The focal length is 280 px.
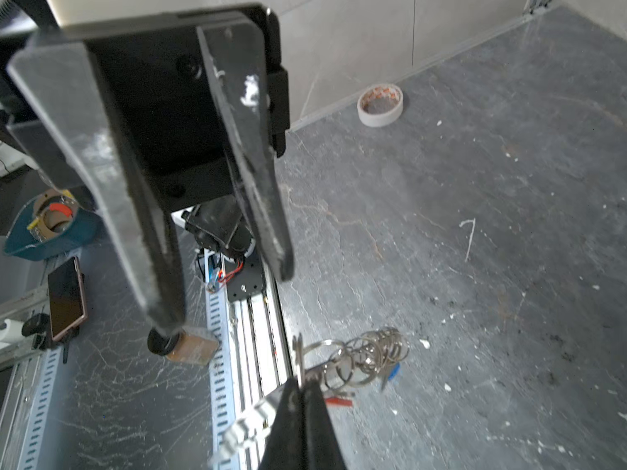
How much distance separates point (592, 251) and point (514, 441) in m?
0.247

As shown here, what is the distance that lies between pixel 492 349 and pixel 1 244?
133.9 centimetres

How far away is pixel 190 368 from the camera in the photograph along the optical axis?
0.456 m

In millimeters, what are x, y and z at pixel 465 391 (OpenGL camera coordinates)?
(186, -180, -351)

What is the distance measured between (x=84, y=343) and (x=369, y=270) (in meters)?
0.567

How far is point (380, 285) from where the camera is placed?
43.3 cm

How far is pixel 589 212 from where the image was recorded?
1.312ft

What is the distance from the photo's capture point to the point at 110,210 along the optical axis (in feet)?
0.211

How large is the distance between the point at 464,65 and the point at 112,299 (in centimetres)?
85.5

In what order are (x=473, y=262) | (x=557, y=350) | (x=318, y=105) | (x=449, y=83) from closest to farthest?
(x=557, y=350)
(x=473, y=262)
(x=449, y=83)
(x=318, y=105)

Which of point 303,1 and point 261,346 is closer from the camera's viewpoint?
point 261,346

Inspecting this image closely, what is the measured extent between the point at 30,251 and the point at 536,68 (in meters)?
1.141

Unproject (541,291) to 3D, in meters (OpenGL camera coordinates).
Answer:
(0.296, -0.069, -0.375)

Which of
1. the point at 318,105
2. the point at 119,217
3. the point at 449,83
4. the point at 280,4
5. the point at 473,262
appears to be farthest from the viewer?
the point at 318,105

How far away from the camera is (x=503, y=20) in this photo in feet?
2.180

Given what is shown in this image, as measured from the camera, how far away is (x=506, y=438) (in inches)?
12.73

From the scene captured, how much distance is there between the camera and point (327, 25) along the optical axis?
0.569 metres

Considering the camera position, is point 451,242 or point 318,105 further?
point 318,105

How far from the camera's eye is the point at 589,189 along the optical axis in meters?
0.413

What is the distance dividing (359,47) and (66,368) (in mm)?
864

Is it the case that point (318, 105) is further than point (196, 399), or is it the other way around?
point (318, 105)

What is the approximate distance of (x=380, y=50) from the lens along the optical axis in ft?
2.100

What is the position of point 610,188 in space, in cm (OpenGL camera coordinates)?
(41.4, 6.1, -40.6)
